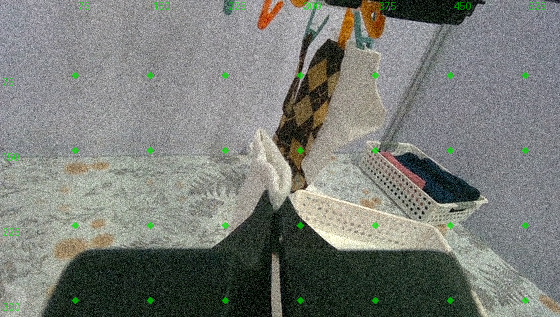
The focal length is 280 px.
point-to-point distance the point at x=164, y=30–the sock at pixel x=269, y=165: 20.7 inches
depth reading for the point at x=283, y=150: 19.9 inches
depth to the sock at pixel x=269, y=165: 5.5 inches
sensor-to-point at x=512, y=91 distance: 28.5 inches
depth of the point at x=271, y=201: 5.0 inches
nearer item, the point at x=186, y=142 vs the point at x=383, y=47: the point at x=186, y=142
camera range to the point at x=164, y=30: 21.3 inches
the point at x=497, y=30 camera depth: 29.4 inches
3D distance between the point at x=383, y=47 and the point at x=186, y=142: 23.8 inches
